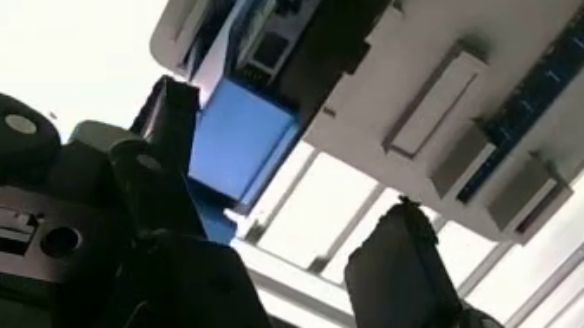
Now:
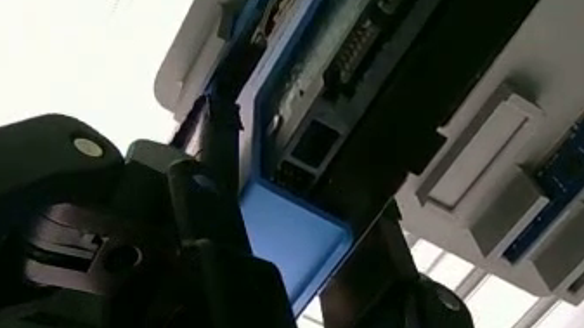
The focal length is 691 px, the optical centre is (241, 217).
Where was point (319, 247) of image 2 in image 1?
[271, 129]
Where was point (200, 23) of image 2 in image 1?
out of view
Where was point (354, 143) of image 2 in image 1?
[300, 49]
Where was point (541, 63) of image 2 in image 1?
[488, 24]
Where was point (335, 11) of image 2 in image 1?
out of view
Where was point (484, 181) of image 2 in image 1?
[440, 132]
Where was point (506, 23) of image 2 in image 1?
out of view
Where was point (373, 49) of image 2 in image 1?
out of view
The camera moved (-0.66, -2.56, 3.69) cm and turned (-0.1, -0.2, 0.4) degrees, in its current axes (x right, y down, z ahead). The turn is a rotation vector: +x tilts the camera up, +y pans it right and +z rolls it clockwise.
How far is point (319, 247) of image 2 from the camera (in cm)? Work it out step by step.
Match in image 1: (271, 129)
Lens distortion: small
With the camera's turn undone = (271, 129) rotated by (0.1, 0.2, -0.4) degrees = (273, 128)
Disparity in y = 128 - 247 = -119 px
Pixels from centre = 128 - 217 = -89 px
Depth = (focal length * move down - pixels from centre * move ahead) / disparity = (691 * (-2.56) - (-89) * 3.69) / (-119) = (-1768.96 - (-328.41)) / (-119) = -1440.55 / (-119) = 12.1 cm
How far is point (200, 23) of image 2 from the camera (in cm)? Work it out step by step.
Match in image 1: out of view, so can't triangulate
Depth ≈ 26.0 cm
